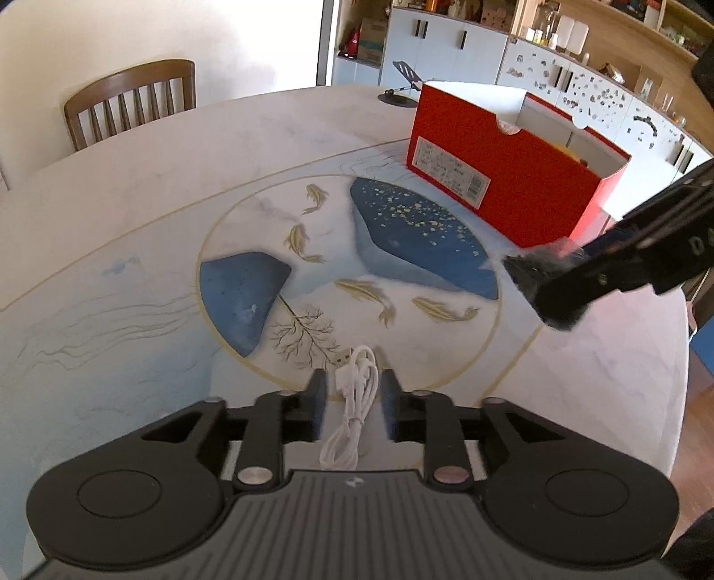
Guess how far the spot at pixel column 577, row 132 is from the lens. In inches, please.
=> Close to 15.1 in.
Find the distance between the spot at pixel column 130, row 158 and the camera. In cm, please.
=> Around 33.9 cm.
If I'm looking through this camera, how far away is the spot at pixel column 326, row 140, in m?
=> Somewhere near 0.396 m.
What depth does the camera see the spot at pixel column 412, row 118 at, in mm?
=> It's roughly 504 mm from the lens.
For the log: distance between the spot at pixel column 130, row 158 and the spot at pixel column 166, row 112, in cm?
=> approx 75.7 cm
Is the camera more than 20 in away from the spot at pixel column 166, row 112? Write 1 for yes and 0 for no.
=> 1
